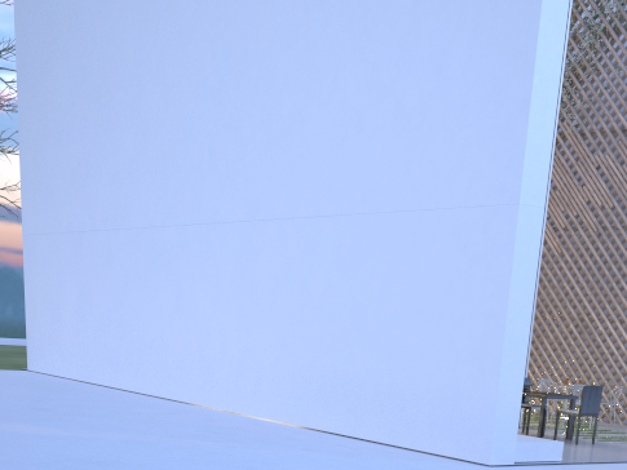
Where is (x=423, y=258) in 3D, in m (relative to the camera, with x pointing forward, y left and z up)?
(6.96, -0.66, -0.13)

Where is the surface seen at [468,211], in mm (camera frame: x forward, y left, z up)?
(6671, -879, 124)

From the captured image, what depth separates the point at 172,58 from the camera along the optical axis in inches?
387

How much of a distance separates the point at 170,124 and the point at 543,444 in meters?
4.57

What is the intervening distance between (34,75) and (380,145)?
592 cm

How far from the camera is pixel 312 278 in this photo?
7.94 m

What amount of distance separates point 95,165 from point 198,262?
7.17 ft

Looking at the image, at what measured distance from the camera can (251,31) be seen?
882 cm

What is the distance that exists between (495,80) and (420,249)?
3.20 feet

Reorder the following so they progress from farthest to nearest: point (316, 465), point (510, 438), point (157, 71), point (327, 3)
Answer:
point (157, 71)
point (327, 3)
point (510, 438)
point (316, 465)

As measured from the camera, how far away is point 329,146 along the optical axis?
311 inches

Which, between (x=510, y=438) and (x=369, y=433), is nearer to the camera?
(x=510, y=438)

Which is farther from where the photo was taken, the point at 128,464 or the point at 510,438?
the point at 510,438

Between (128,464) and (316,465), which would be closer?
(128,464)

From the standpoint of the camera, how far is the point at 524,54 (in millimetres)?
6457

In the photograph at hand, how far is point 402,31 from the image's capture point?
7.35 meters

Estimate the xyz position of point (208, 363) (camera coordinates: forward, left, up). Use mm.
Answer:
(9098, 855, -957)

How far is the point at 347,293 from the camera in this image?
7.58m

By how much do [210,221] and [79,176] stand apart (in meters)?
2.62

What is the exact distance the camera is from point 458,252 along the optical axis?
670cm

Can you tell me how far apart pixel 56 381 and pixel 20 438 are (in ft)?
16.4

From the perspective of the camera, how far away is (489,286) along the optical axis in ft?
21.2

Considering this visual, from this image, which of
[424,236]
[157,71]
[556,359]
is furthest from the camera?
[556,359]
